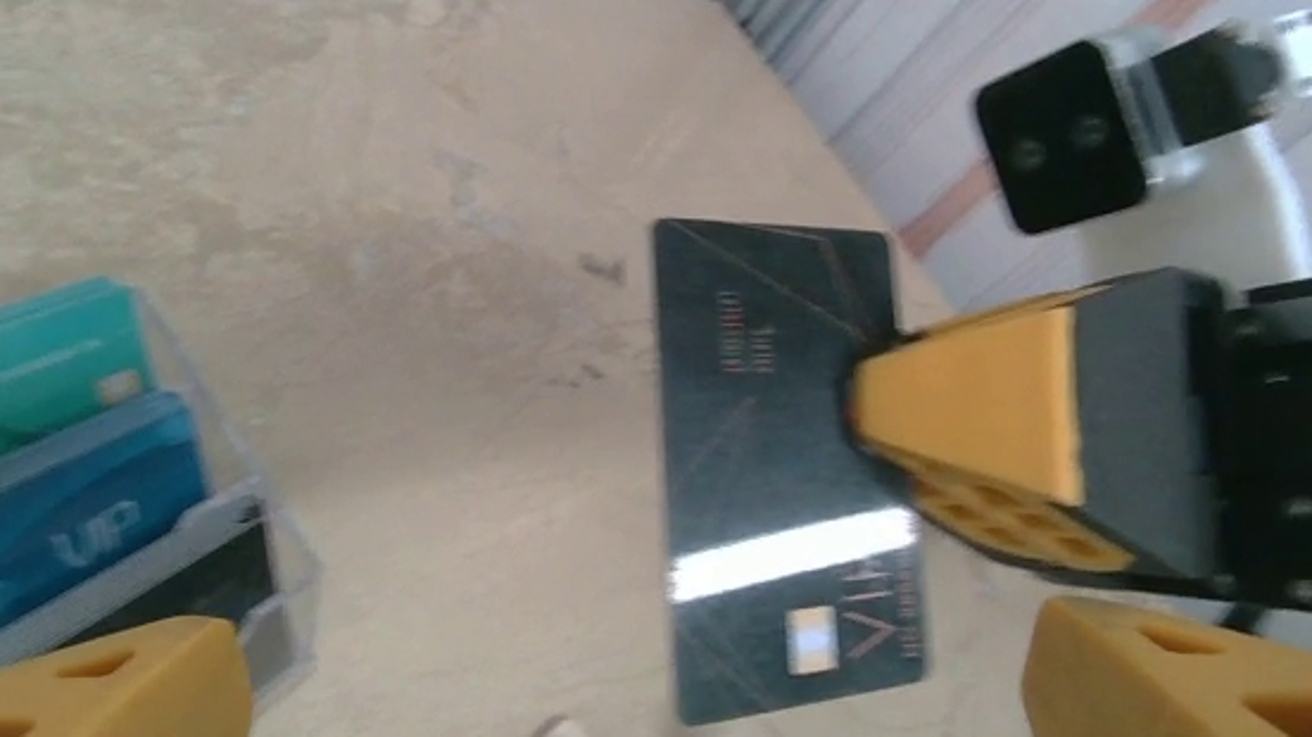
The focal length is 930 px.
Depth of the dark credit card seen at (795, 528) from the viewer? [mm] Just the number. 163
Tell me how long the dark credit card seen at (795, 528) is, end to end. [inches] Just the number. 3.3
